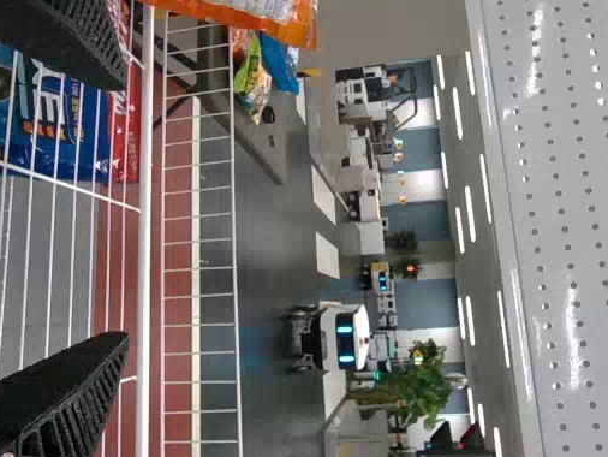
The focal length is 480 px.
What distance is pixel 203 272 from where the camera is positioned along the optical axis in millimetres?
2914

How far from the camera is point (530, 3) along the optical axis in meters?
0.426

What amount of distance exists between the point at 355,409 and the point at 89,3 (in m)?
6.977

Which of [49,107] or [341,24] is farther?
[341,24]

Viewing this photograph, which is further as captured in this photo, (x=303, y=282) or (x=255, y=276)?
(x=303, y=282)

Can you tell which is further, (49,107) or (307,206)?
(307,206)

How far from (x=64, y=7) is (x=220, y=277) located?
3.068 m

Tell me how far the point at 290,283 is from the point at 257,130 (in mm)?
3269

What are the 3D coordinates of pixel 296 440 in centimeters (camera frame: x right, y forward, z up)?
(-7.0, 450.1, -198.8)

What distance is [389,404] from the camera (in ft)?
21.772

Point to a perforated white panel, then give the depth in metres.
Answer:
[588, 212], 0.388 metres

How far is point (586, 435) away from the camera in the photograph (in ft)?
1.161

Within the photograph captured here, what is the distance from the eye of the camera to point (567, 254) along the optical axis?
38.4cm

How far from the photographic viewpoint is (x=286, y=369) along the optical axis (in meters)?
4.373

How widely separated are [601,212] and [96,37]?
1.317ft

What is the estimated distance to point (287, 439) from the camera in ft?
14.017

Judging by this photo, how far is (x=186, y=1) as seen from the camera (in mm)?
445

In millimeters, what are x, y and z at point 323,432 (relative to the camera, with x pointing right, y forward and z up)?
(232, 5541, -2354)
